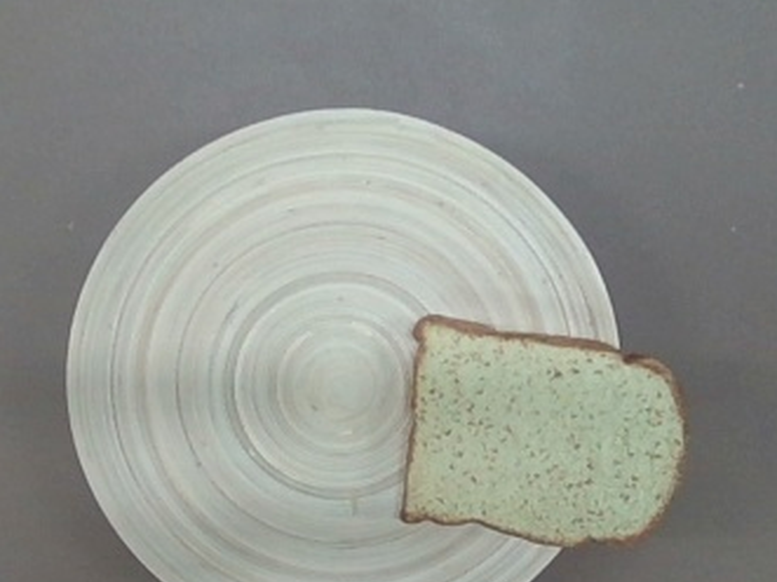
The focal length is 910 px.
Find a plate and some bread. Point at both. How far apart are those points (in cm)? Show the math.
Plate: pixel (257, 294), depth ≈ 50.4 cm
Bread: pixel (548, 440), depth ≈ 47.0 cm
Offset across the image ≈ 17.1 cm
Depth offset = 50.4 − 47.0 = 3.4 cm
Distance = √(offset across the image² + depth offset²) = √(17.1² + 3.4²) = 17.4 cm
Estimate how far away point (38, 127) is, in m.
0.503
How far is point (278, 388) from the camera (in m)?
0.520
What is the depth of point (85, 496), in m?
0.552
